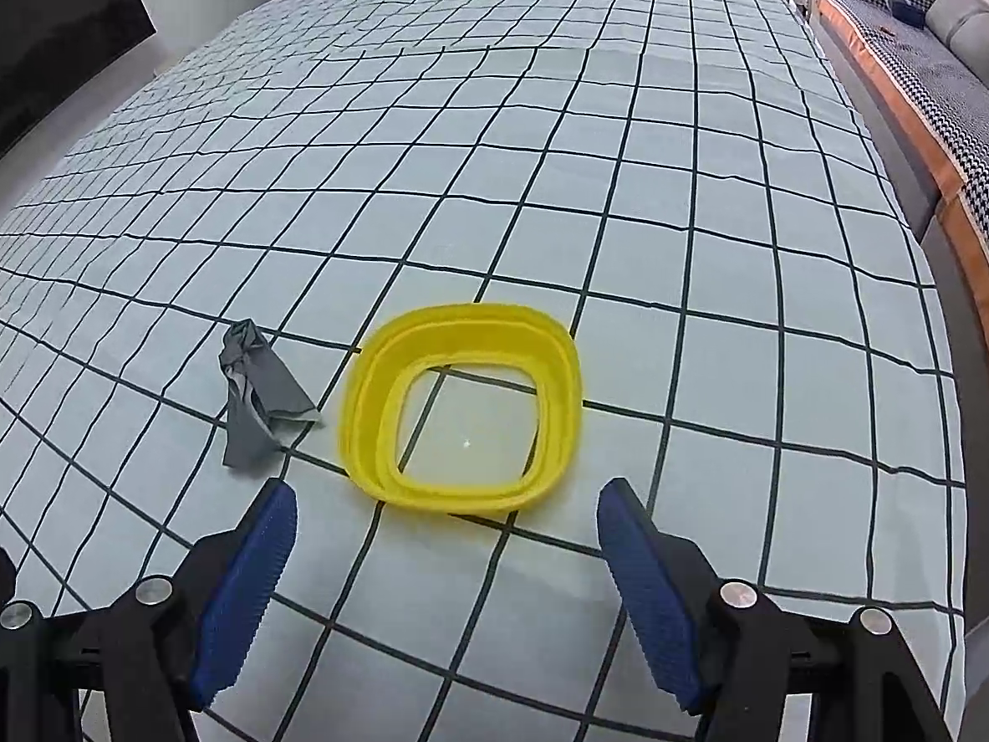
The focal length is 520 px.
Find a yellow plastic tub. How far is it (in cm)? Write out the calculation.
Position in the image: (502, 335)
Edges: (343, 408), (580, 408)
Span in pixels = 580 - 343 = 237 px
Real span ≈ 7.4 cm
Depth = focal length × real span / span in pixels = 520 × 7.4 / 237 = 16.2 cm
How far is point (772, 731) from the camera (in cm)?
4.3
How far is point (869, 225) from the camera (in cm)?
18.0
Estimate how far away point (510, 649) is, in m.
0.12
